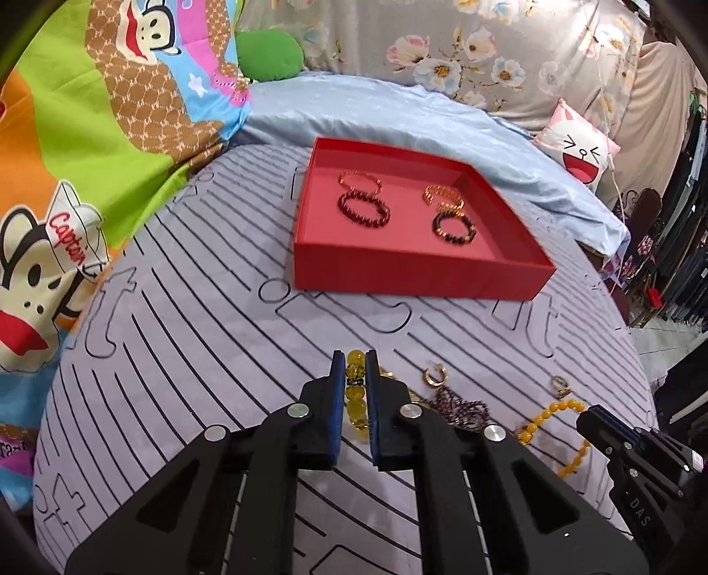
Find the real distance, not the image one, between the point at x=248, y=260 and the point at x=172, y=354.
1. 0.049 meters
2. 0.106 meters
2
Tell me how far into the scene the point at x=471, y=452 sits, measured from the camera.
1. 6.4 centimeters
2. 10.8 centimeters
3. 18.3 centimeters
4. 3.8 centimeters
1
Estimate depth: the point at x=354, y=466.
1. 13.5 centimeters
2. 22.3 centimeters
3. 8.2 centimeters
1
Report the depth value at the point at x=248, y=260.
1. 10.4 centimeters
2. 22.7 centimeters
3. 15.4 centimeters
2
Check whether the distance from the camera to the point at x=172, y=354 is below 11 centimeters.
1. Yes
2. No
2
